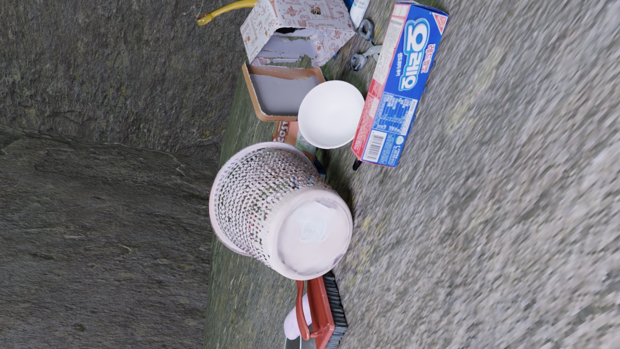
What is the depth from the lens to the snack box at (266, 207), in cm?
97.3
